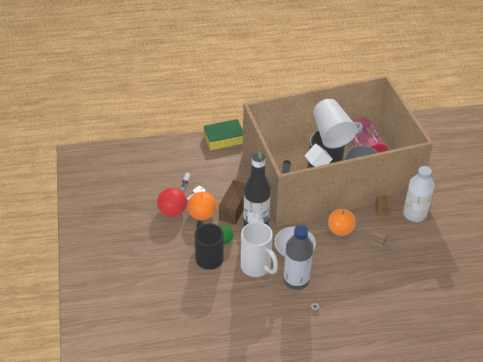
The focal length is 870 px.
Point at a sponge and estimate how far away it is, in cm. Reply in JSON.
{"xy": [223, 134], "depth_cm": 223.9}
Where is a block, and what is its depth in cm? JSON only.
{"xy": [318, 156], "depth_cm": 204.0}
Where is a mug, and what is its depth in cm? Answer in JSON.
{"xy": [208, 245], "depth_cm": 191.9}
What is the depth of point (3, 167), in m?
3.099
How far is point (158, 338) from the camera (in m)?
1.852
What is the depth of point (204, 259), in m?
1.957
